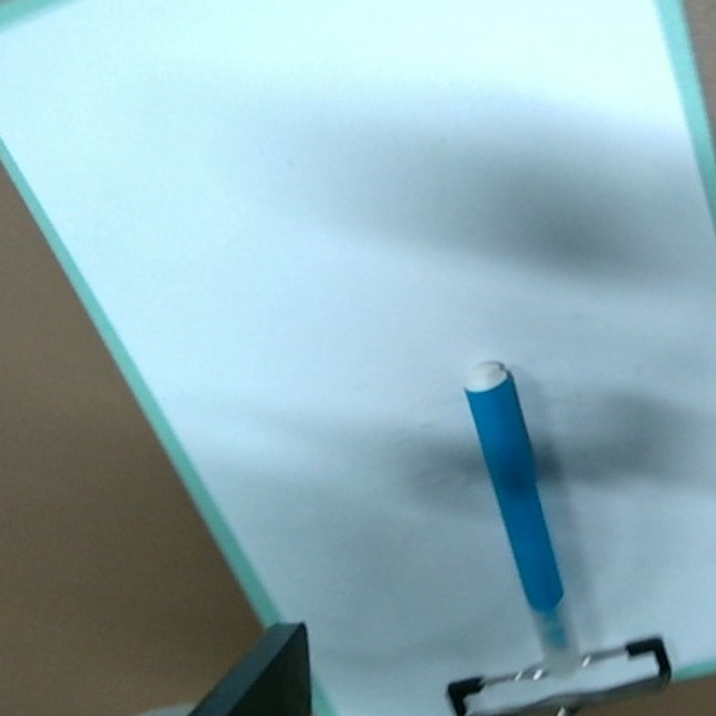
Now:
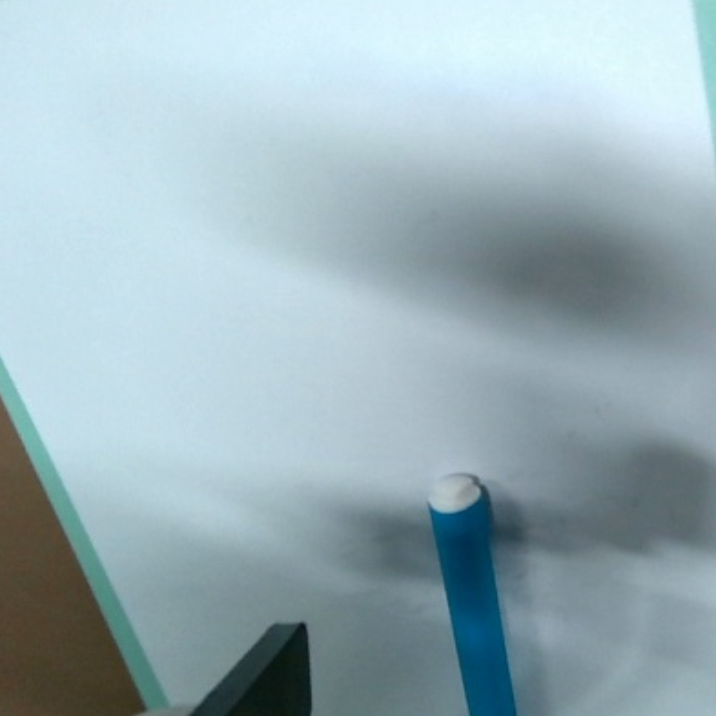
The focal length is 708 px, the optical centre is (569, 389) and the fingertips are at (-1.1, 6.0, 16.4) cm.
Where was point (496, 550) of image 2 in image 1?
[525, 426]
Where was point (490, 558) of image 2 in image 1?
[522, 432]
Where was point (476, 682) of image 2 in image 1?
[521, 542]
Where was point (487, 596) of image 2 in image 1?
[523, 468]
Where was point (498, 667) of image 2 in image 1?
[538, 529]
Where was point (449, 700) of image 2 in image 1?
[502, 573]
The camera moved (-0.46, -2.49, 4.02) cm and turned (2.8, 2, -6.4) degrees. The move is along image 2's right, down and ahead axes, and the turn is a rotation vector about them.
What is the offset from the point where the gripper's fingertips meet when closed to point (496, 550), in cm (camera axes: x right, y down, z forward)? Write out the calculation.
In image 1: (525, 426)
Lens distortion: small
Without the rotation = (525, 426) rotated by (-2.8, -2, 6.4) degrees = (494, 454)
Disparity in y = 454 - 550 = -96 px
Pixels from centre = 454 - 389 = 65 px
Depth = (focal length * move down - pixels from centre * move ahead) / disparity = (708 * (-2.49) - 65 * 4.02) / (-96) = (-1762.92 - 261.3) / (-96) = -2024.22 / (-96) = 21.1 cm
Right of the camera = (x - centre x) * depth / focal length = (496 - 569) * 21.1 / 708 = -2.2 cm
Down from the camera = (y - centre y) * depth / focal length = (550 - 389) * 21.1 / 708 = 4.8 cm
Offset = (right, down, depth) - fingertips = (-2.2, 4.8, 21.1) - (-1.1, 6.0, 16.4) = (-1.1, -1.2, 4.7) cm
If I closed now, would that point be between the fingertips? no
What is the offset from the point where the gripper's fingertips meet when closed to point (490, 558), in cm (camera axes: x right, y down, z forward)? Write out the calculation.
In image 1: (522, 432)
Lens distortion: small
Without the rotation = (522, 432) rotated by (-2.8, -2, 6.4) degrees = (490, 460)
Disparity in y = 460 - 558 = -98 px
Pixels from centre = 460 - 389 = 71 px
Depth = (focal length * move down - pixels from centre * move ahead) / disparity = (708 * (-2.49) - 71 * 4.02) / (-98) = (-1762.92 - 285.42) / (-98) = -2048.34 / (-98) = 20.9 cm
Right of the camera = (x - centre x) * depth / focal length = (490 - 569) * 20.9 / 708 = -2.3 cm
Down from the camera = (y - centre y) * depth / focal length = (558 - 389) * 20.9 / 708 = 5.0 cm
Offset = (right, down, depth) - fingertips = (-2.3, 5.0, 20.9) - (-1.1, 6.0, 16.4) = (-1.2, -1.0, 4.5) cm
If I closed now, would that point be between the fingertips? no
